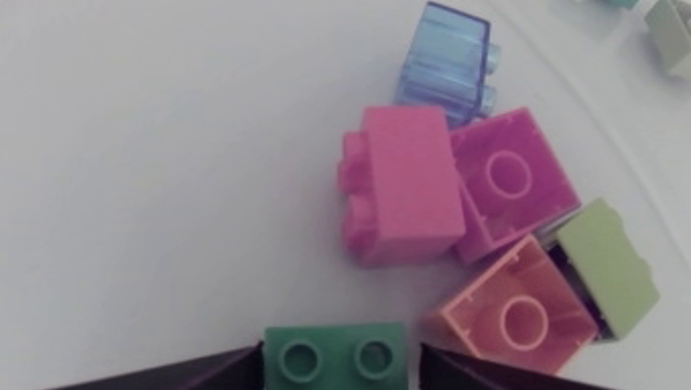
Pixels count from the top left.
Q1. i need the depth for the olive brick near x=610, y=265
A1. 9.8cm

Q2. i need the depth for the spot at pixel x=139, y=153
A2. 12.9cm

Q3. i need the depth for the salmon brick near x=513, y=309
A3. 10.4cm

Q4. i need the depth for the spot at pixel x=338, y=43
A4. 14.9cm

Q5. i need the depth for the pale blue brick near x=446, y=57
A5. 11.6cm

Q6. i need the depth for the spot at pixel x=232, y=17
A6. 15.0cm

